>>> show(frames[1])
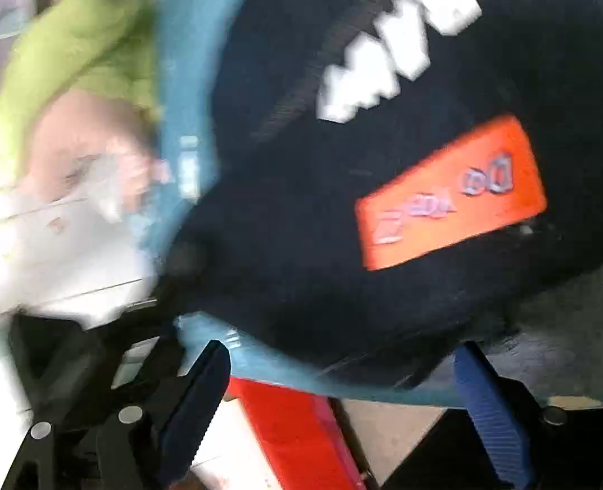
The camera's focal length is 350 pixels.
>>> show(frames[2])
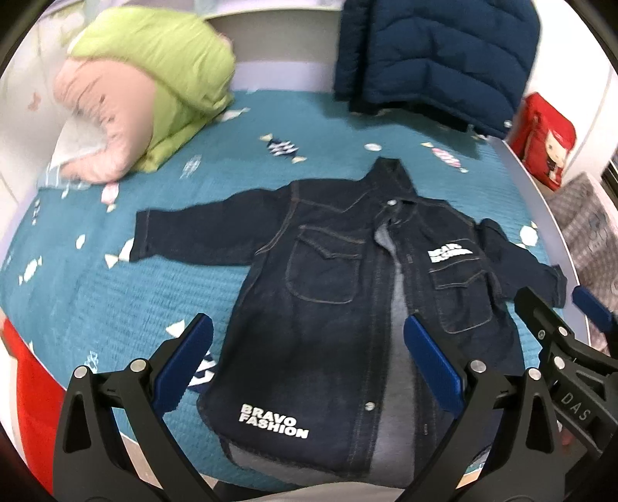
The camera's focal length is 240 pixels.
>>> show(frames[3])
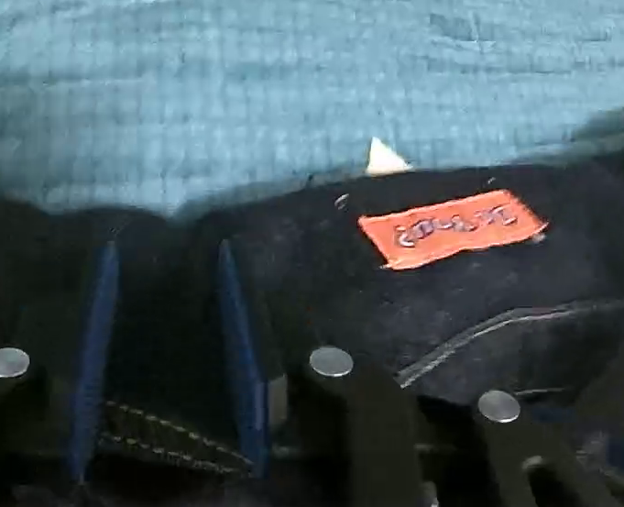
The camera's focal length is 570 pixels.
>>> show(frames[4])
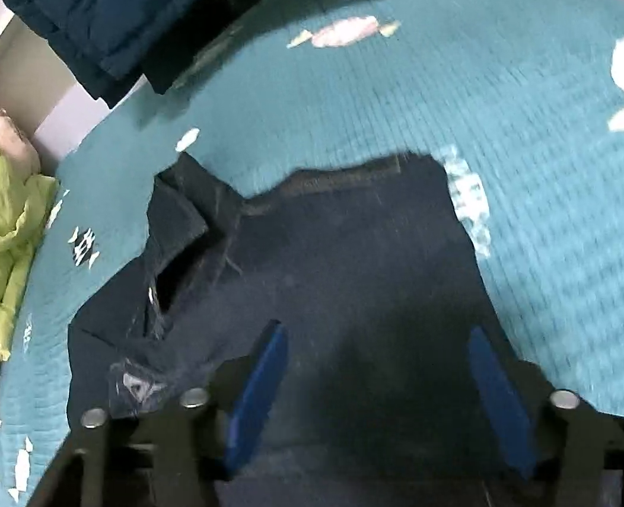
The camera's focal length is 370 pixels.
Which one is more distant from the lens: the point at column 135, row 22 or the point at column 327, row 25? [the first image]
the point at column 135, row 22

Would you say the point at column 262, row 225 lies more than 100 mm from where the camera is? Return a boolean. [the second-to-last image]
true

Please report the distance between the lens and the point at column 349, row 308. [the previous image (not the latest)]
171 mm

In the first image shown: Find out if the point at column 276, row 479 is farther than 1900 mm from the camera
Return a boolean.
false

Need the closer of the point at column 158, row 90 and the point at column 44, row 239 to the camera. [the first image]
the point at column 158, row 90

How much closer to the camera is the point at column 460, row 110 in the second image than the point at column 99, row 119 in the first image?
149 mm

